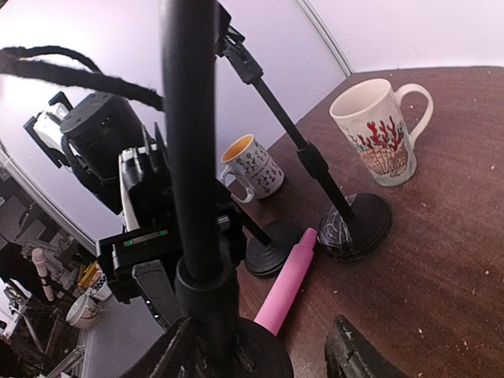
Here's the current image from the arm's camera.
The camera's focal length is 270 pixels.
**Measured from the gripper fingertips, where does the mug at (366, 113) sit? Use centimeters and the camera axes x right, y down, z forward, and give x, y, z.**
13.0, -14.2, 20.0

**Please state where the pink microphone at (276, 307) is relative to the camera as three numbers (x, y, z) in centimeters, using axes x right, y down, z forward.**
2.5, 14.9, 30.9

